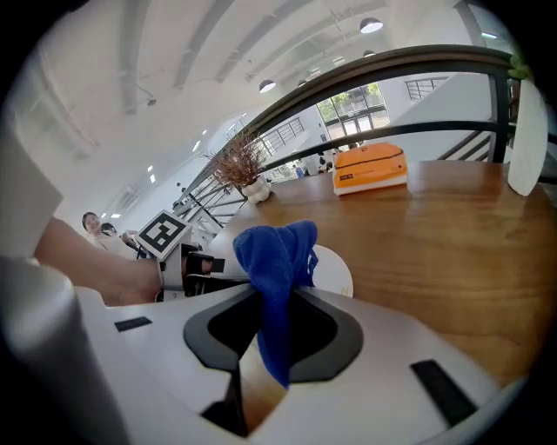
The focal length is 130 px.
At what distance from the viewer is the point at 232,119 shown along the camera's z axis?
13.946 ft

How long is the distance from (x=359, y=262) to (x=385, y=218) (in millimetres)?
95

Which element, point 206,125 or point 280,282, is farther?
point 206,125

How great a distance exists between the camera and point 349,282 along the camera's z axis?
158 mm

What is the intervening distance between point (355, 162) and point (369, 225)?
0.450ft

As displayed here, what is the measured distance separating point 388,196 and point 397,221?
66mm

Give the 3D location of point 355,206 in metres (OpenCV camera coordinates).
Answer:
(0.158, -0.031, 0.245)

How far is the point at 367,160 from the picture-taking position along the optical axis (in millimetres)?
224

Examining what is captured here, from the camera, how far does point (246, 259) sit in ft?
0.33

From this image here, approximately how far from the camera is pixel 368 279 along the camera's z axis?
0.15 meters

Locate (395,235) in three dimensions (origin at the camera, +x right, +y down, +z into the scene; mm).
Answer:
(180, 22, 162)

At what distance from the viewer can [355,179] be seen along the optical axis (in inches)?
9.54

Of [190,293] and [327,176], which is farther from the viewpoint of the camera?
[327,176]

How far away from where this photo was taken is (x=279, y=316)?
85 millimetres

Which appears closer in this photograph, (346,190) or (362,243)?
(362,243)

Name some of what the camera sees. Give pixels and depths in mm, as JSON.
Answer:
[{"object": "cloth", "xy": [276, 253], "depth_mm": 95}]

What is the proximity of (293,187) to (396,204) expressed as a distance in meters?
0.32

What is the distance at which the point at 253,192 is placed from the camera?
1.570 ft
